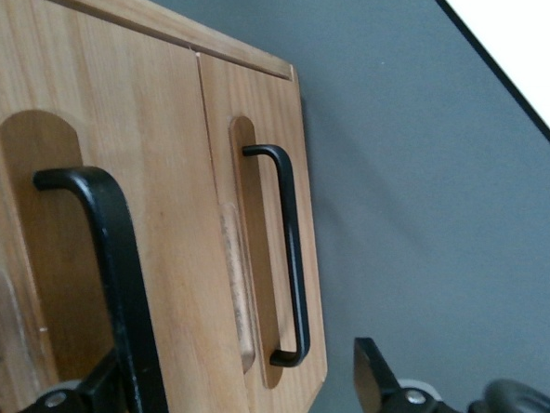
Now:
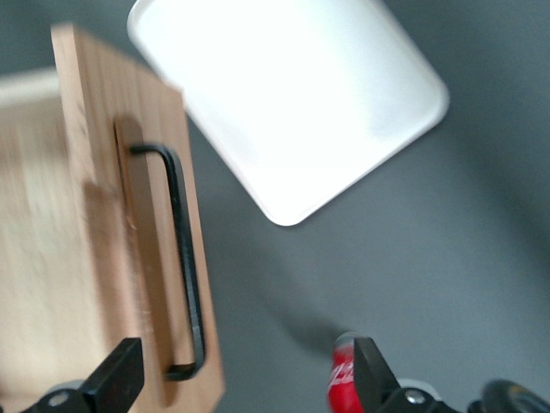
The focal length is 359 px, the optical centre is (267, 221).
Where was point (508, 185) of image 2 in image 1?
out of view
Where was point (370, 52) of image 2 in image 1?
out of view
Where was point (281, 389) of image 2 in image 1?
out of view
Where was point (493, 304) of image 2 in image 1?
out of view
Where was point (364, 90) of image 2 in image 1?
out of view
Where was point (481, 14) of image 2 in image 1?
out of view
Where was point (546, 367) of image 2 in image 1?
out of view
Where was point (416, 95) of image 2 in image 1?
out of view
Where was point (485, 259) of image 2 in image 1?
out of view
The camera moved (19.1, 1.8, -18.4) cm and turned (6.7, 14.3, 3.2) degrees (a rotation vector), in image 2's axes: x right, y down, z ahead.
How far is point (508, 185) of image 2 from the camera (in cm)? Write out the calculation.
In image 1: out of view, so can't triangulate
Depth: about 43.3 cm
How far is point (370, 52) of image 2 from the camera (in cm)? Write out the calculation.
In image 1: out of view, so can't triangulate
Depth: about 44.8 cm
